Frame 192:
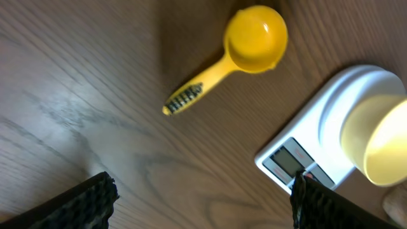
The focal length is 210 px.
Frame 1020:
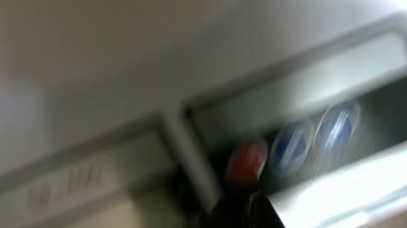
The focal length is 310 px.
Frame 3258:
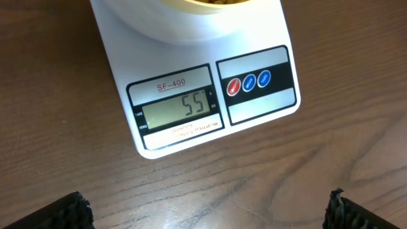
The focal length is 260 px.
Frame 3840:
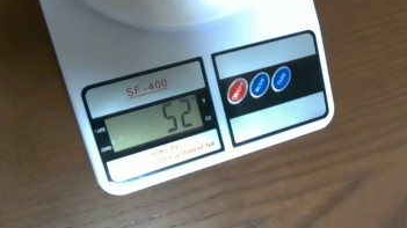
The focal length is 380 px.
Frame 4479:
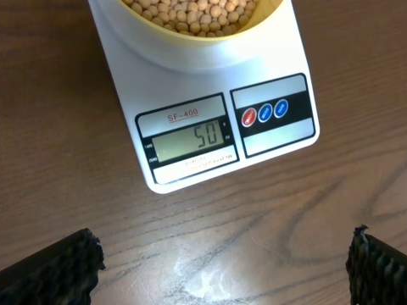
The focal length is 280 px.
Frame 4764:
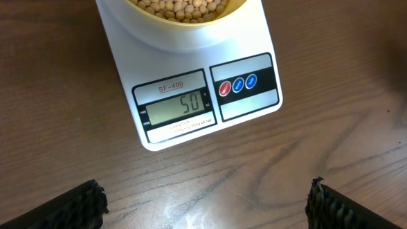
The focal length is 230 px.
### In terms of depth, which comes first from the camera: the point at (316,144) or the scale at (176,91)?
The scale at (176,91).

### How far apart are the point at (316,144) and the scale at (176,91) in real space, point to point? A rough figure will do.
Approximately 18 centimeters.

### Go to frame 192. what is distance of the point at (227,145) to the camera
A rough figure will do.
Approximately 28 centimeters.

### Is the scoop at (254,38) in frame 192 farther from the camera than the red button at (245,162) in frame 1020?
Yes.

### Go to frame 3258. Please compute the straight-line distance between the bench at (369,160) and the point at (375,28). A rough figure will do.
Approximately 14 centimeters.

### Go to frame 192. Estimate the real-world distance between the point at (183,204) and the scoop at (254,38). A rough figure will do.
Approximately 23 centimeters.

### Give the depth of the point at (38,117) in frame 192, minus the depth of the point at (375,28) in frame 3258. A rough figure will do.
-7 centimeters.

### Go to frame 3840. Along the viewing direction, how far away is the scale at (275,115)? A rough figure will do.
Approximately 23 centimeters.

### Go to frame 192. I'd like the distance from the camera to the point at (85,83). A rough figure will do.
Approximately 21 centimeters.

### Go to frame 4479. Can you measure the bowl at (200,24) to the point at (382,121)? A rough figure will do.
Approximately 21 centimeters.

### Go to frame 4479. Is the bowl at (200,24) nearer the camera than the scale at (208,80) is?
Yes.

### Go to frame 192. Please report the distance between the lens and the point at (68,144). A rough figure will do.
Approximately 22 centimeters.

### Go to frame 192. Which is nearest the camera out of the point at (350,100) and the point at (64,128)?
The point at (64,128).

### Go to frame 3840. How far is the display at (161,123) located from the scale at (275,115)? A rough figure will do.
Approximately 7 centimeters.

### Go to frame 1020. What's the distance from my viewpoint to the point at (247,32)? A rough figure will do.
Approximately 8 centimeters.

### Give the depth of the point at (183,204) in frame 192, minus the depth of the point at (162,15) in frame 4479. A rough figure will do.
12 centimeters.

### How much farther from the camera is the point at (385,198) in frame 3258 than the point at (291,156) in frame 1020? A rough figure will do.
19 centimeters.

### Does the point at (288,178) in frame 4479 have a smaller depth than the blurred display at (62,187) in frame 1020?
No.

